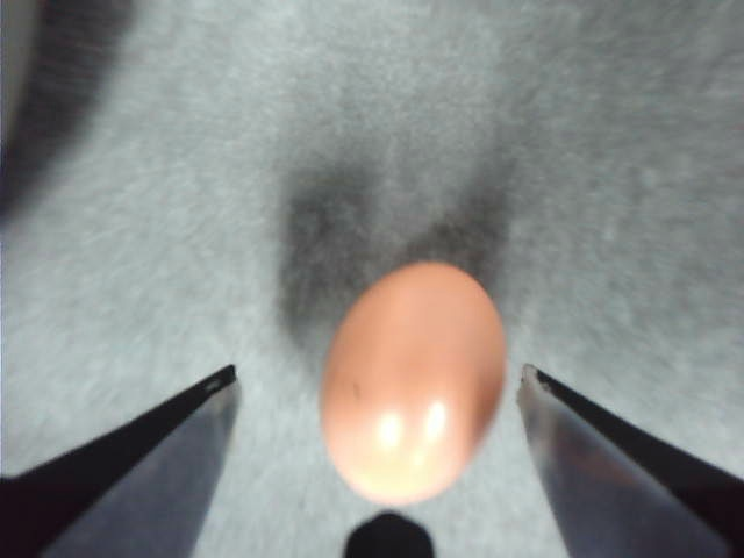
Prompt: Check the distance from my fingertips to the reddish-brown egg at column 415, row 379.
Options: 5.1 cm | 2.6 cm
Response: 2.6 cm

